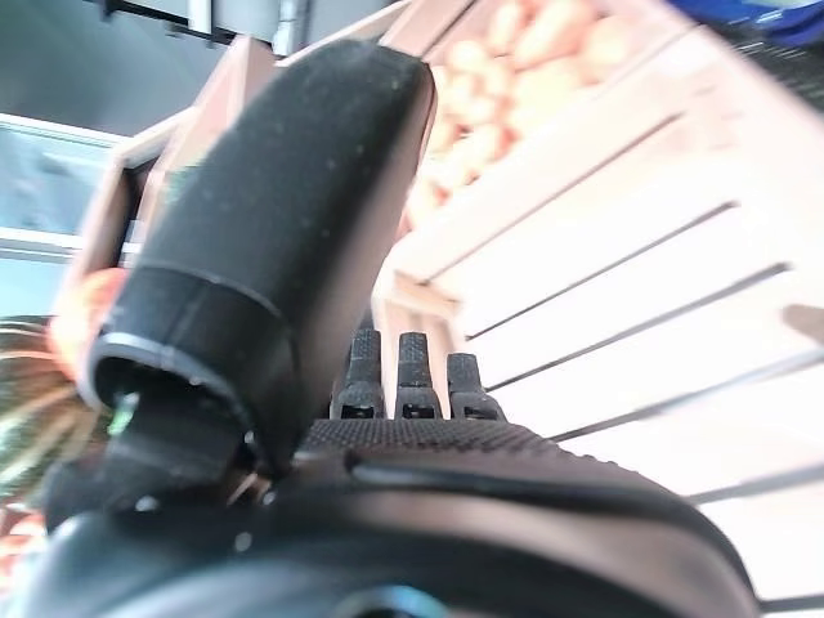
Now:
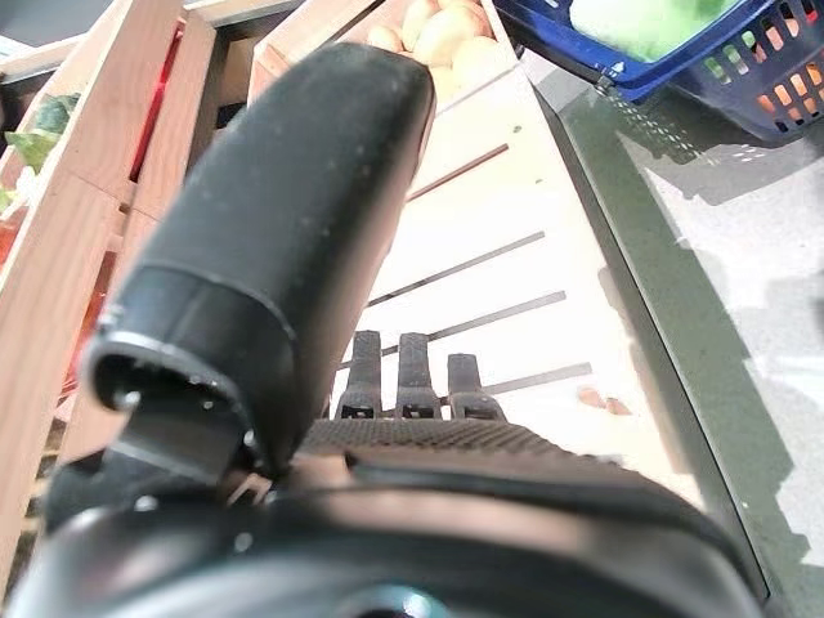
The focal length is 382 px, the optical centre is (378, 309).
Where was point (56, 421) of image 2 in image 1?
hidden
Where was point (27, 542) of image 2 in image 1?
hidden
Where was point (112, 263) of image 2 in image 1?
hidden
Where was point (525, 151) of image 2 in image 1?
[692, 117]
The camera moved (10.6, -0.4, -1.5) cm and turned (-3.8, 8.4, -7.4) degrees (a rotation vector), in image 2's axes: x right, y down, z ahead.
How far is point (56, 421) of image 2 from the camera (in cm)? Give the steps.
Match in image 1: hidden, so can't triangulate
Depth by eye ≈ 30.7 cm
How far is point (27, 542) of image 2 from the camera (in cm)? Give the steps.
Match in image 1: hidden, so can't triangulate
Depth by eye ≈ 27.2 cm
